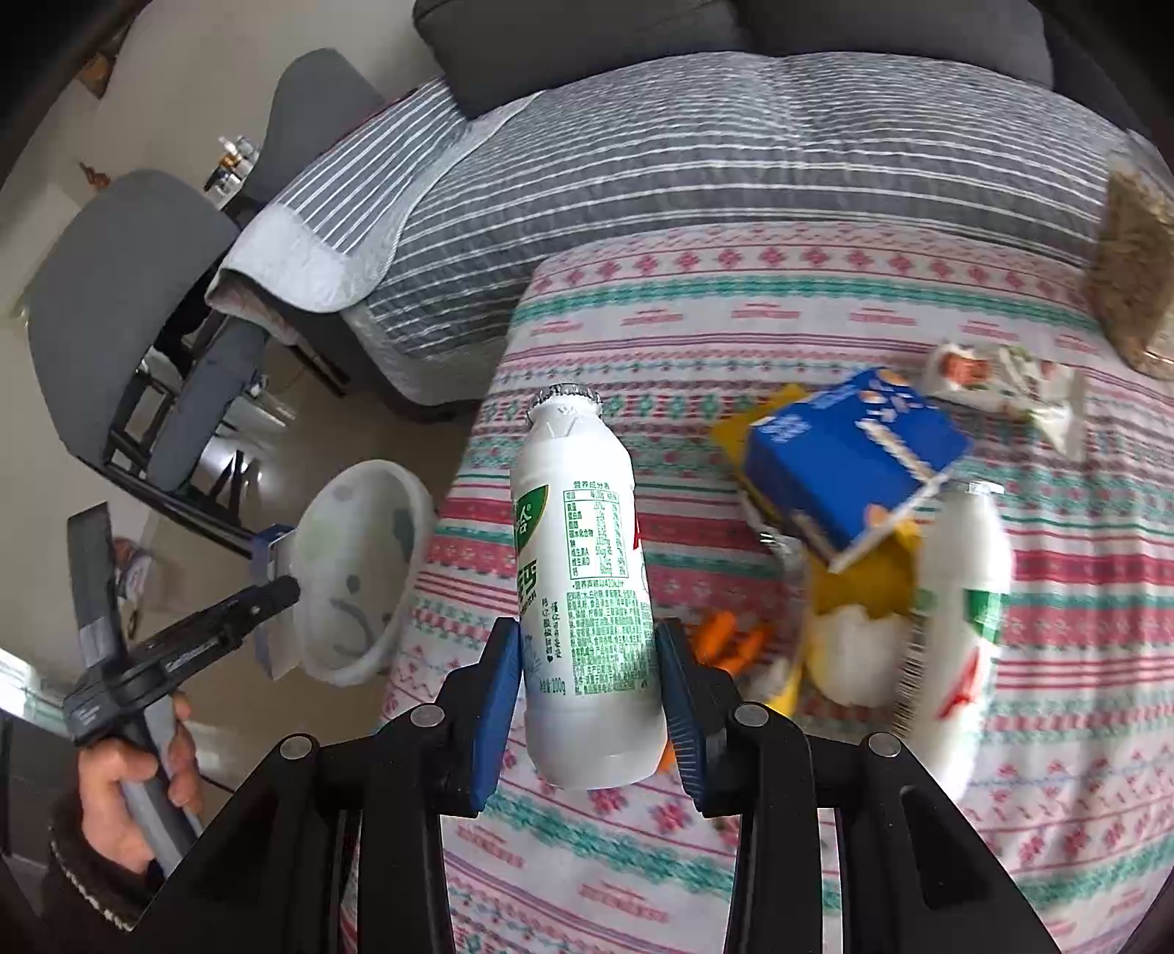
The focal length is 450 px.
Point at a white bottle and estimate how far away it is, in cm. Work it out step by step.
Location: (584, 588)
Endpoints: (517, 591), (647, 582)
Size in pixels = sqrt((647 - 517)^2 + (591 - 582)^2) = 130 px
Physical size ≈ 3.4 cm
Depth = focal length * physical size / size in pixels = 450 * 3.4 / 130 = 11.8 cm
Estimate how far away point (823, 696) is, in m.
0.150
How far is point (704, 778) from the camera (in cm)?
6.7
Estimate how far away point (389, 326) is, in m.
0.498
